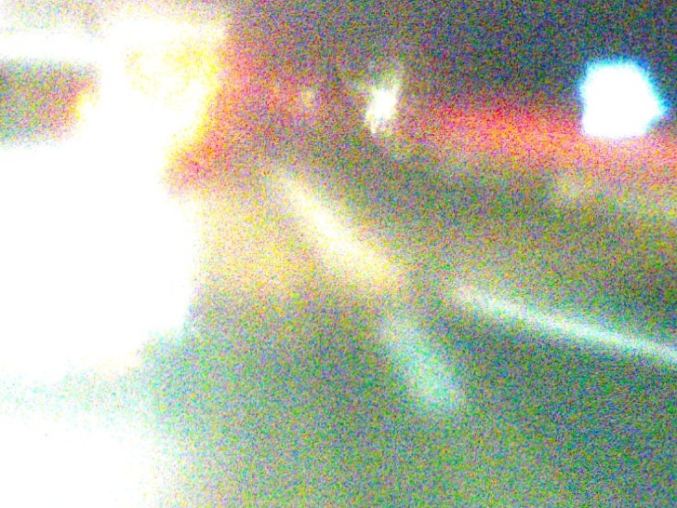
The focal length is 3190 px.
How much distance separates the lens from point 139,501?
11.5 m

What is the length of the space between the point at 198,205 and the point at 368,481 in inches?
70.6

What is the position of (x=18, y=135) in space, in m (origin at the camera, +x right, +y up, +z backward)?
(-1.36, 0.50, -13.52)

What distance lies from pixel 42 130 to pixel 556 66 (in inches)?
1304

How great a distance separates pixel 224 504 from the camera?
11.7 meters

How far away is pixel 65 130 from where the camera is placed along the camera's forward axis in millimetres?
13532

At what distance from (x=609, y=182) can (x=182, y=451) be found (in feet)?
110

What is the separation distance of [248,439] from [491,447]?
42.9 inches

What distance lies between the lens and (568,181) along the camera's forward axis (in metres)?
46.3

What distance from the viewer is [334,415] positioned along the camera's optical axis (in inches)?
589

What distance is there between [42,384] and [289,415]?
63.6 inches

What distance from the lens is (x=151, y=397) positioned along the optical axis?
13.5 m

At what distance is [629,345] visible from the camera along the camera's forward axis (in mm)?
20102

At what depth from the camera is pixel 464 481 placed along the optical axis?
509 inches

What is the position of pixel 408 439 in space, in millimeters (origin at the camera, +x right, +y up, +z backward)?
(298, -780, -13560)

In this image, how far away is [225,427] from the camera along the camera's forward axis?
1389cm

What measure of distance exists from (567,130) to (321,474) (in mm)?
33892

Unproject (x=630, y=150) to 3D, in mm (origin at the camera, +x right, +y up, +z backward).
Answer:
(4240, 1489, -46268)
